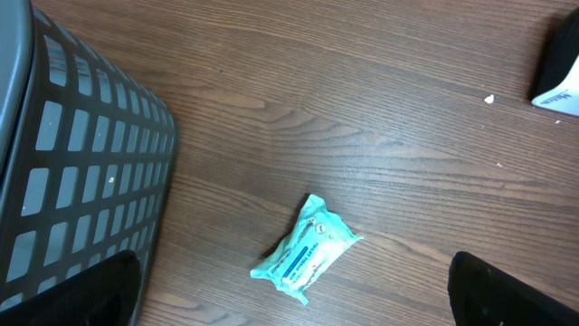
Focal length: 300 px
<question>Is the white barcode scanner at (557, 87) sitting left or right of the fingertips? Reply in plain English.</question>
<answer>Looks like right.</answer>
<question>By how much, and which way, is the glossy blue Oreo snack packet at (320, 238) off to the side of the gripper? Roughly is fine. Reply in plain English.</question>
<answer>4 centimeters to the right to line up with the glossy blue Oreo snack packet at (320, 238).</answer>
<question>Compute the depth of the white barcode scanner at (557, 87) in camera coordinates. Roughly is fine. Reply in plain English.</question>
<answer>It's 32 centimeters away.</answer>
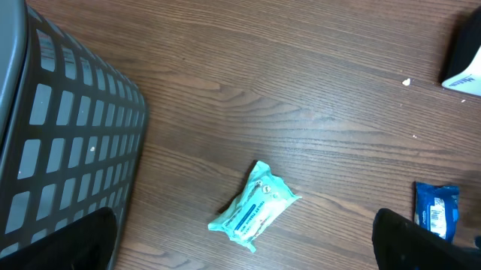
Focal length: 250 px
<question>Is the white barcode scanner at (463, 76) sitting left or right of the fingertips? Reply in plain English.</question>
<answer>Looks like right.</answer>
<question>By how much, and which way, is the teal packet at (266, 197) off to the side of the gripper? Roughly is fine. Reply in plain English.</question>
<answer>4 centimeters to the right to line up with the teal packet at (266, 197).</answer>
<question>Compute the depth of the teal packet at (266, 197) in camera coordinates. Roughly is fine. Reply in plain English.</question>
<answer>It's 36 centimeters away.</answer>
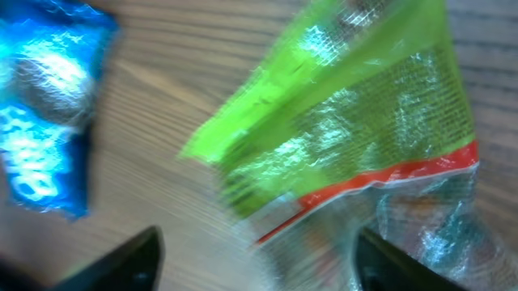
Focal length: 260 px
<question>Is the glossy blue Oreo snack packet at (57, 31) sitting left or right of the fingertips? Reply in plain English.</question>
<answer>Looks like left.</answer>
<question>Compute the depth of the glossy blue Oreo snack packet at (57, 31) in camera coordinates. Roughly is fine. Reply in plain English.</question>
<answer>It's 15 centimeters away.</answer>
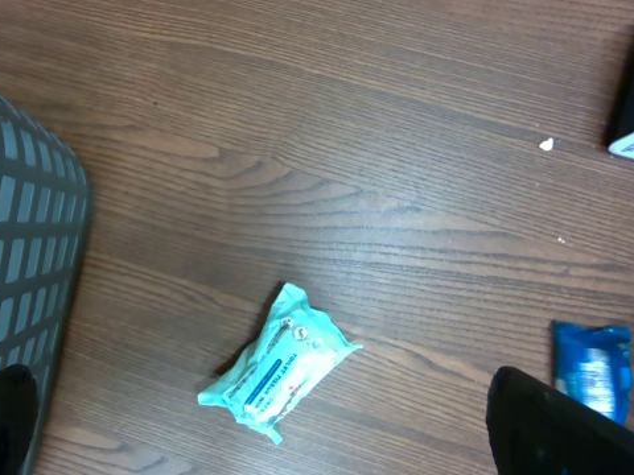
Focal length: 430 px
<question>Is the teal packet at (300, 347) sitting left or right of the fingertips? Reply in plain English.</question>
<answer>Looks like right.</answer>
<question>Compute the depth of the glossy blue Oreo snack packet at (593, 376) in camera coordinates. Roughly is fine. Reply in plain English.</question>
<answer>It's 35 centimeters away.</answer>
